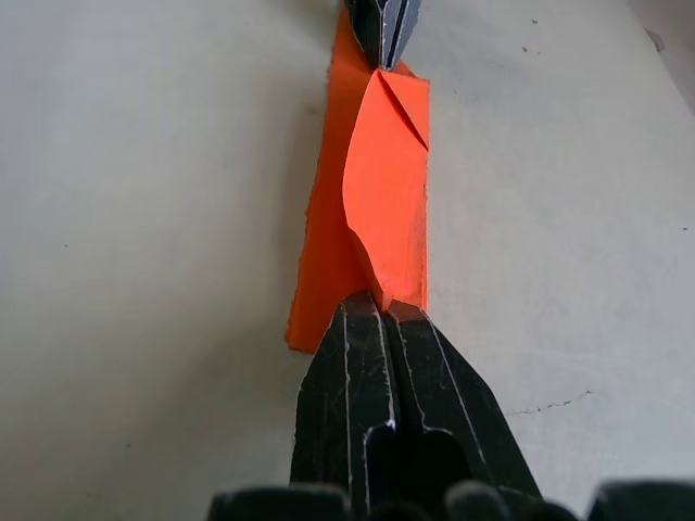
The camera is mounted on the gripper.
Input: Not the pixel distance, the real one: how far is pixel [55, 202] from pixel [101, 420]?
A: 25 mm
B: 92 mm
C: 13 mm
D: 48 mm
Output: D
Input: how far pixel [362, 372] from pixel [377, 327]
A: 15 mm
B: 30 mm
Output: A
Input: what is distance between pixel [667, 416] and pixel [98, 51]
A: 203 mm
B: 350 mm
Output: A
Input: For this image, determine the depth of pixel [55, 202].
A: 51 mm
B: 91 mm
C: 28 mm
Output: B
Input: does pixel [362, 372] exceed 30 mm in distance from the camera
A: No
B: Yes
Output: B
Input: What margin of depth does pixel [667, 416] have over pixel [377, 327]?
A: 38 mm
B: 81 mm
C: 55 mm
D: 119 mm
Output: C
